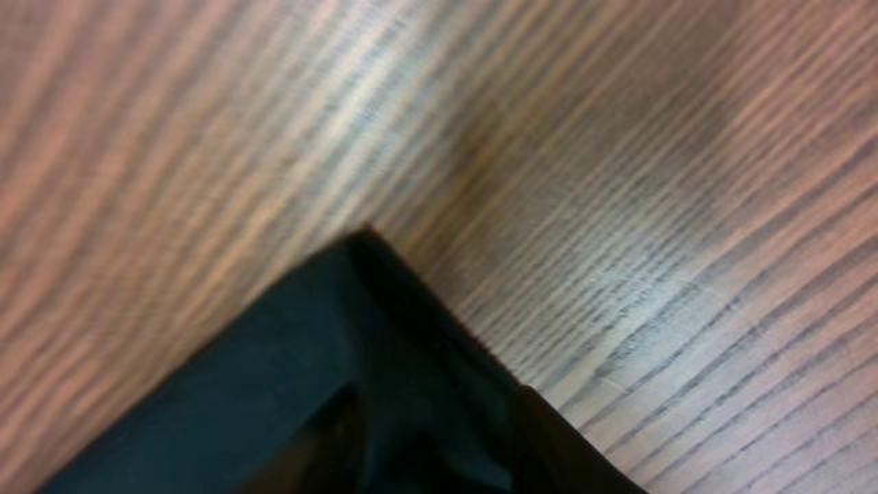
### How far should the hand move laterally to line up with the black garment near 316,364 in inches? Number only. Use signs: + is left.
1.5

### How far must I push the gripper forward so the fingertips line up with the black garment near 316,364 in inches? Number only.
1.5

